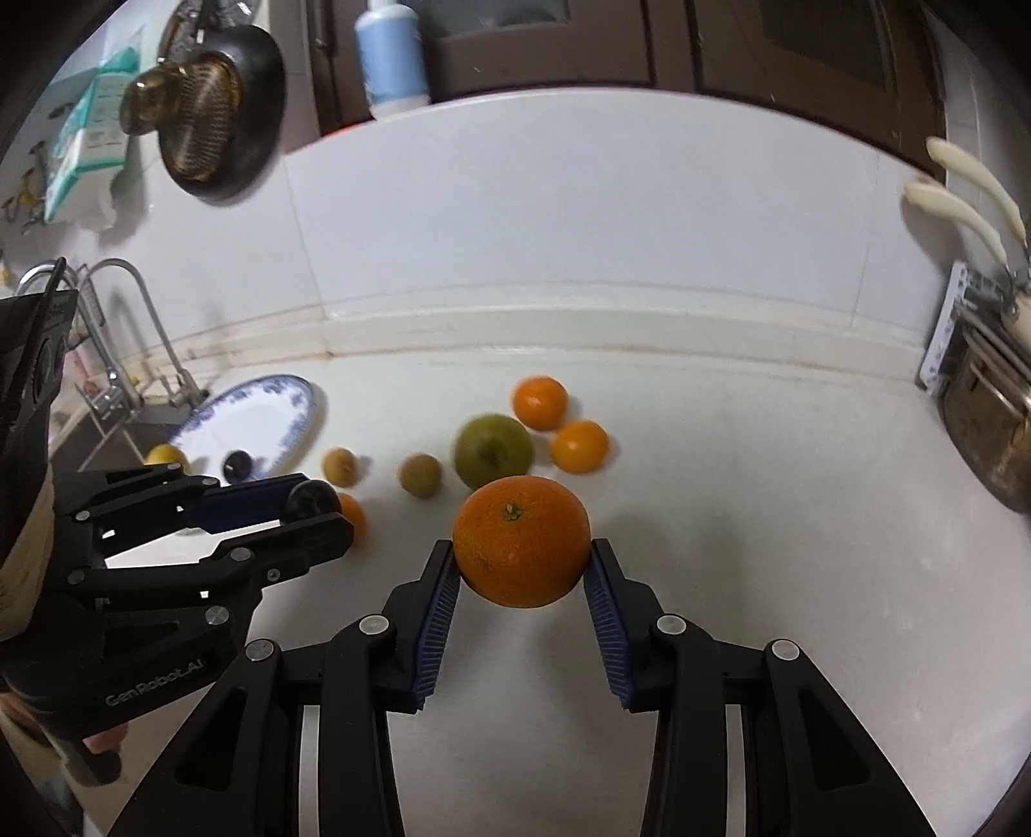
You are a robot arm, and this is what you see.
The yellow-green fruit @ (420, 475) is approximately 27 millimeters in width.
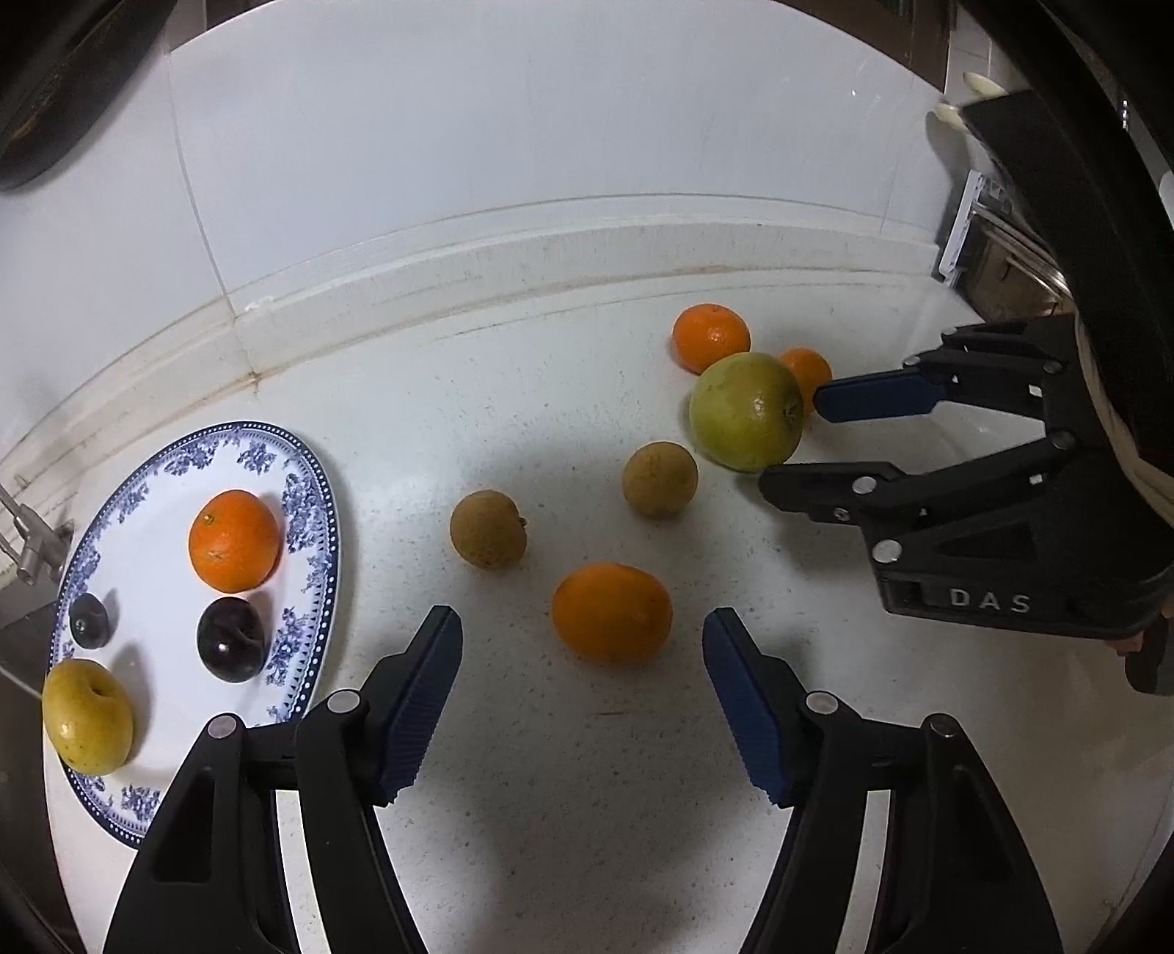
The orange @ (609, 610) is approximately 35 millimeters in width.
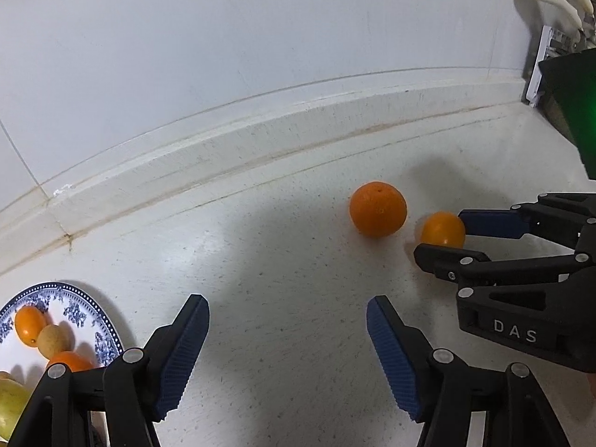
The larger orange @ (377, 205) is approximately 39 millimeters in width.
